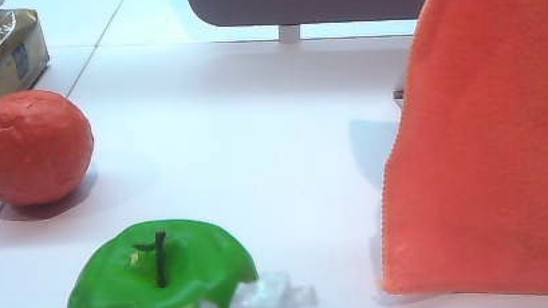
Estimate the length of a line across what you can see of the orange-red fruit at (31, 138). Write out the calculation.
True span ≈ 7.1 cm
Edge pixels: (10, 203), (47, 91)
Span in pixels = √((47 - 10)² + (203 - 91)²) = 118 px
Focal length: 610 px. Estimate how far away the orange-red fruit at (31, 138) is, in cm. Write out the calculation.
Distance = focal length · true span / span in pixels = 610 · 7.1 / 118 = 36.7 cm
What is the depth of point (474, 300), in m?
0.31
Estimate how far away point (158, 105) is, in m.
0.52
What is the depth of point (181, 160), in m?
0.44
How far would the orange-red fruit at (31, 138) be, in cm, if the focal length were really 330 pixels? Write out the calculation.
Distance = focal length · true span / span in pixels = 330 · 7.1 / 118 = 19.9 cm
